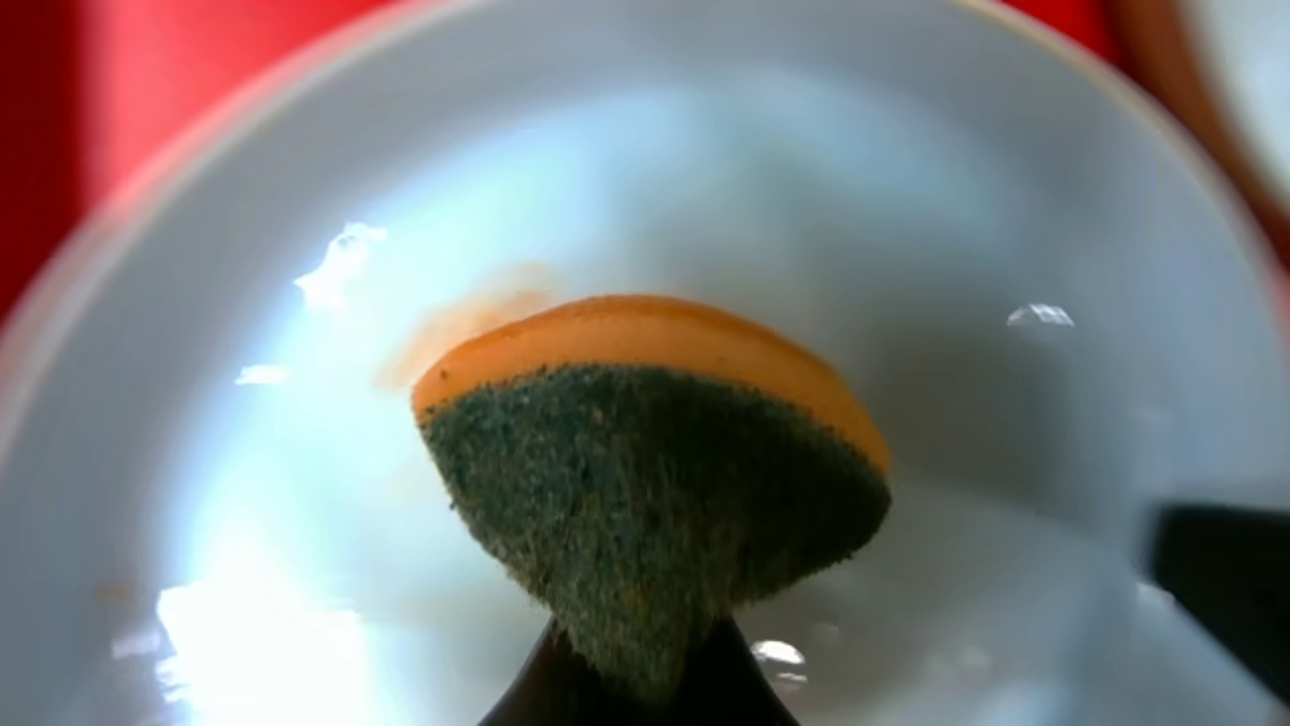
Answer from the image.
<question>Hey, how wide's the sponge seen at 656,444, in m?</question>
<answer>That'd be about 0.050 m.</answer>
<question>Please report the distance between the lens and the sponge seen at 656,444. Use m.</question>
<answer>0.074 m.</answer>
